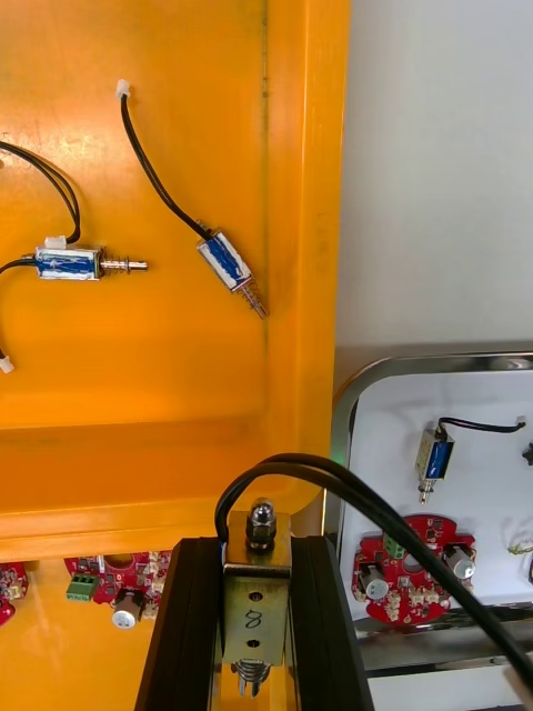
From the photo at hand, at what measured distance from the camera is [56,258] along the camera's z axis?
20.7 centimetres

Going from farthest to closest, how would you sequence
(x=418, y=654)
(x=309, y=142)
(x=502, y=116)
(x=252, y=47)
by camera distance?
1. (x=418, y=654)
2. (x=502, y=116)
3. (x=252, y=47)
4. (x=309, y=142)

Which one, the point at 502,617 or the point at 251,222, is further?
the point at 502,617

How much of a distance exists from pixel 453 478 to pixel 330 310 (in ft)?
0.62

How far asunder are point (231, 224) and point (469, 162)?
0.424 feet

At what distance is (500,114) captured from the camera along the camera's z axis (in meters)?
0.22

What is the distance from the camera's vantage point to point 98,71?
0.20 metres

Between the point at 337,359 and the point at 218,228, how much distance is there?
102 mm

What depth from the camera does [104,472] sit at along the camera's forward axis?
221 mm

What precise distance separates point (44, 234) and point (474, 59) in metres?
0.23

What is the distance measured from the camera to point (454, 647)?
1.083 ft

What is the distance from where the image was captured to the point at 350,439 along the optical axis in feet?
0.90

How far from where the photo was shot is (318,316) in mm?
177

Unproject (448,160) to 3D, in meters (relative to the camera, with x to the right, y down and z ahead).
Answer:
(0.100, -0.096, 0.226)

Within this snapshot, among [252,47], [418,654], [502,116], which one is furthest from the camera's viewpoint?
[418,654]

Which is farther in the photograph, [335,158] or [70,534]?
[70,534]

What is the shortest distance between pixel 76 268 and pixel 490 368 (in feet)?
0.73

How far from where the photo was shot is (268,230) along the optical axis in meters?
0.23

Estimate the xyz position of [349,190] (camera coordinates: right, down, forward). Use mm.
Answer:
(49, -80, 227)

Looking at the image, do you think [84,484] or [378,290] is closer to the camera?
[84,484]

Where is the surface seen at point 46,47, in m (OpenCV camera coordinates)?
(-0.093, -0.131, 0.190)

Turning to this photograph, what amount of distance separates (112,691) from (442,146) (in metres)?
0.44

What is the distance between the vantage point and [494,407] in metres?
0.28
